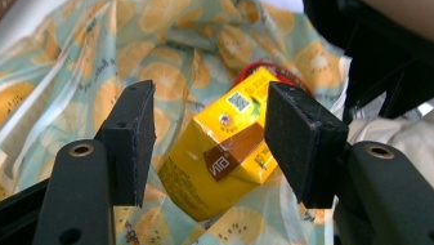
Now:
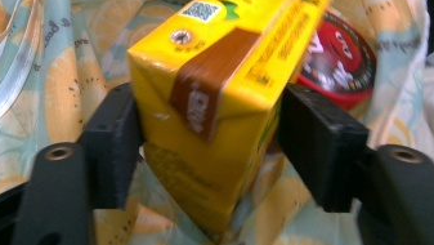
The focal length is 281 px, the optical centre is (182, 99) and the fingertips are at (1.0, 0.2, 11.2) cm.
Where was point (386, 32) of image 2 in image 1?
[321, 88]
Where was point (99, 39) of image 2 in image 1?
[119, 70]
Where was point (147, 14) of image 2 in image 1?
[156, 55]
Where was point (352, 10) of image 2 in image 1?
[306, 68]
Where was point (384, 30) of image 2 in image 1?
[319, 86]
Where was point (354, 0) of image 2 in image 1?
[307, 62]
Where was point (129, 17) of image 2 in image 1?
[143, 56]
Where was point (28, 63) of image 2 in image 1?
[77, 84]
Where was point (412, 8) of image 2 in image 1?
[341, 73]
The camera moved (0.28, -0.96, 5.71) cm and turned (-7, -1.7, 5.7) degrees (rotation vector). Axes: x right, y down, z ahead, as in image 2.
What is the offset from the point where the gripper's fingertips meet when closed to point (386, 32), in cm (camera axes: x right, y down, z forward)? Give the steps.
Match in image 1: (321, 88)
Lens distortion: small
Without the rotation = (321, 88) rotated by (7, 1.7, -5.7) degrees = (330, 38)
Parallax in x = 330 − 386 = -56 px
Pixels from centre = 330 − 182 = 148 px
Depth = (focal length × move right − pixels from centre × move ahead) ÷ parallax = (281 × 0.28 − 148 × 5.71) ÷ (-56) = (78.68 − 845.08) ÷ (-56) = -766.4 ÷ (-56) = 13.7 cm
Right of the camera ≈ 10.1 cm
Down from the camera ≈ -3.3 cm
Offset = (right, down, depth) − fingertips = (10.1, -3.3, 13.7) − (1.0, 0.2, 11.2) = (9.1, -3.5, 2.5) cm
Between the fingers? no
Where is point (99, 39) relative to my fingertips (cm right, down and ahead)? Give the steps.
Match in image 1: (119, 70)
Lens distortion: small
Without the rotation = (119, 70) rotated by (7, 1.7, -5.7) degrees = (122, 41)
Parallax in x = 122 − 99 = 23 px
Pixels from centre = 122 − 182 = -60 px
Depth = (focal length × move right − pixels from centre × move ahead) ÷ parallax = (281 × 0.28 − (-60) × 5.71) ÷ 23 = (78.68 − (-342.6)) ÷ 23 = 421.28 ÷ 23 = 18.3 cm
Right of the camera = (x − centre x) × depth ÷ focal length = (99 − 182) × 18.3 ÷ 281 = -5.4 cm
Down from the camera = (y − centre y) × depth ÷ focal length = (39 − 99) × 18.3 ÷ 281 = -3.9 cm
Offset = (right, down, depth) − fingertips = (-5.4, -3.9, 18.3) − (1.0, 0.2, 11.2) = (-6.4, -4.1, 7.1) cm
Between the fingers? no
